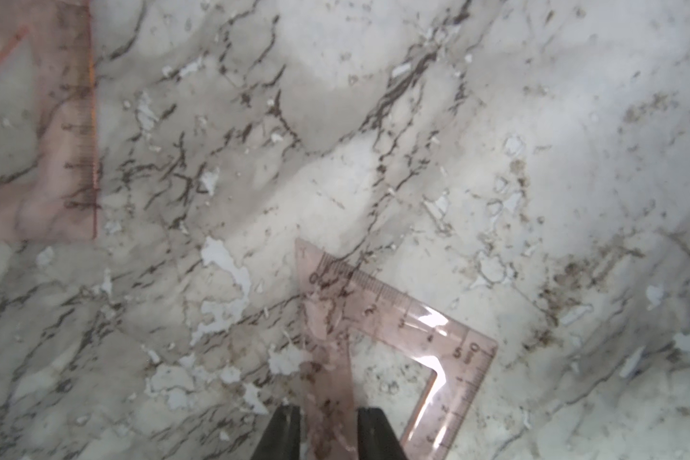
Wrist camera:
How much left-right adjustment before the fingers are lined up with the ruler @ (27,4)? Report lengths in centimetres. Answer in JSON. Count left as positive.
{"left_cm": 7.9}

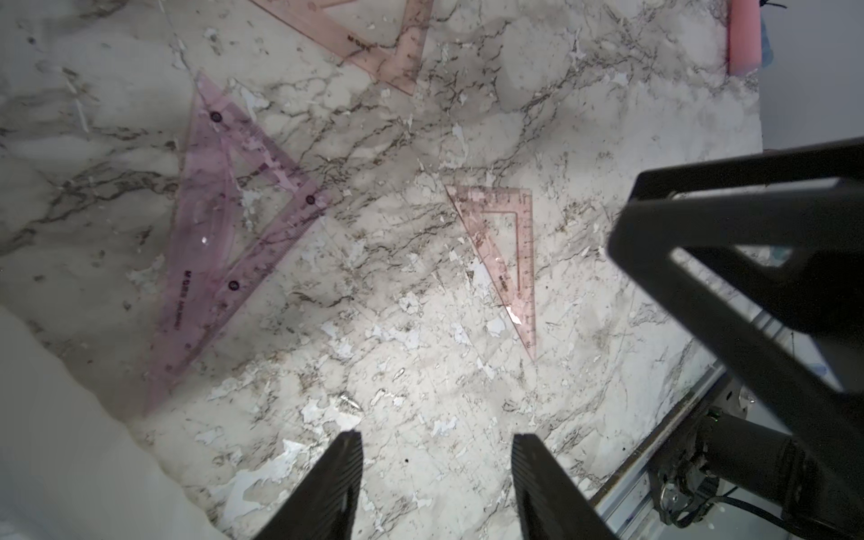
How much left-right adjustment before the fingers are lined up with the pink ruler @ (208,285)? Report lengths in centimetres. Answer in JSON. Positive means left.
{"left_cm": 10.0}

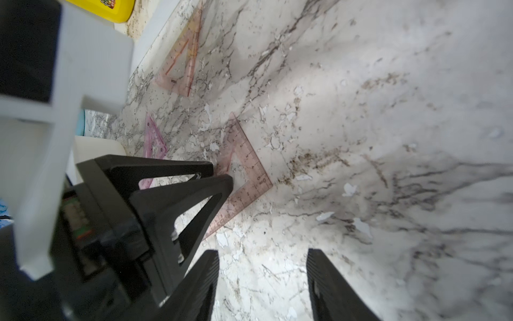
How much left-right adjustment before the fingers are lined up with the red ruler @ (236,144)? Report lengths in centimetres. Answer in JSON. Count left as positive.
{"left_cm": 2.0}

